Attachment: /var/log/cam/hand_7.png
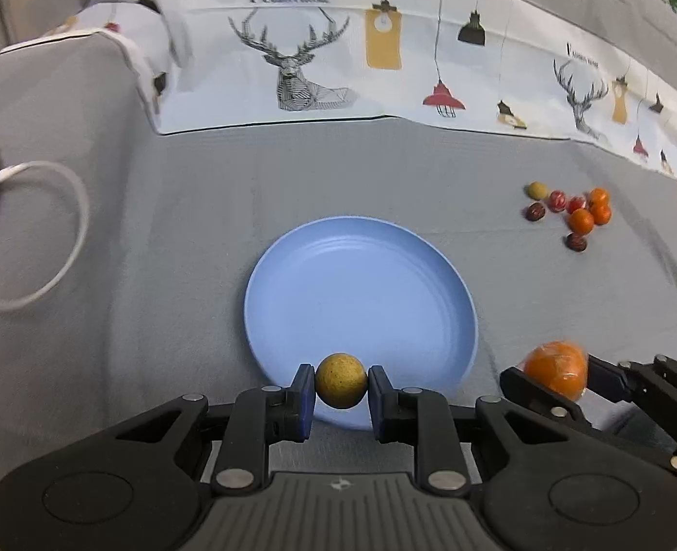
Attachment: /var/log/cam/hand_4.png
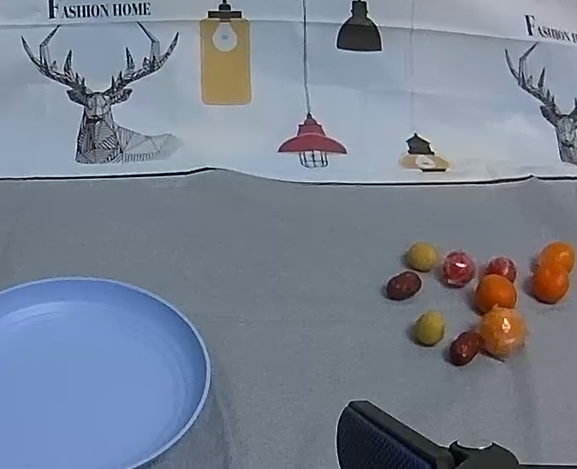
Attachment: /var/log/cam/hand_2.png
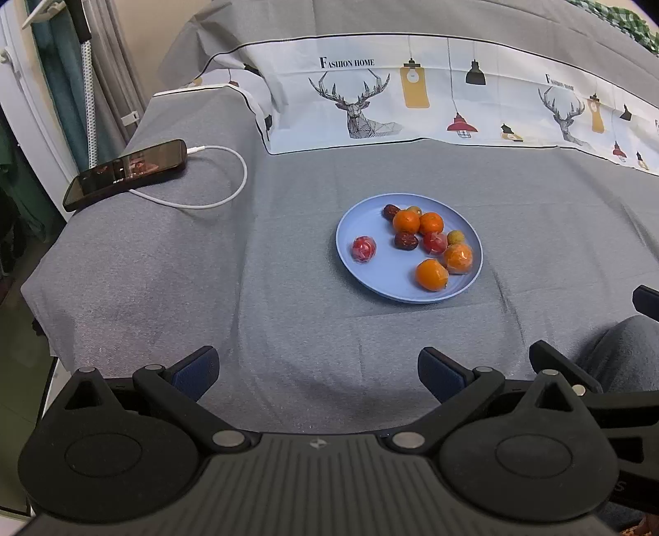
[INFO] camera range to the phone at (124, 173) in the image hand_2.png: 28.7 cm
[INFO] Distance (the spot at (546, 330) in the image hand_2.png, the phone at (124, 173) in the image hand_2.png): 54.4 cm
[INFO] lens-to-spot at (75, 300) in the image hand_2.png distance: 19.5 cm
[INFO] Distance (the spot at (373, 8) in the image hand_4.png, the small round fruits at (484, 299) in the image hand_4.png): 40.1 cm
